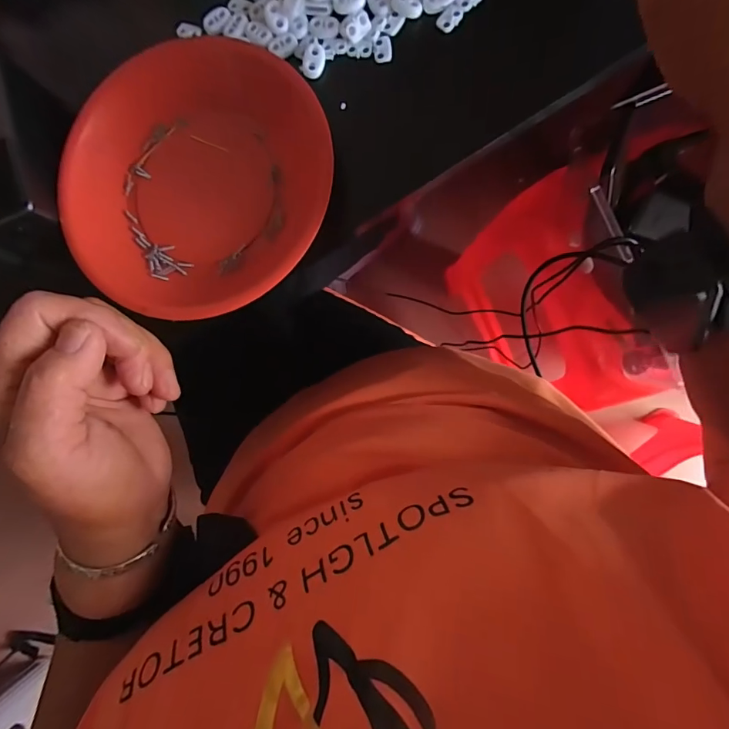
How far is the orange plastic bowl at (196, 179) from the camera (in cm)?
30.5
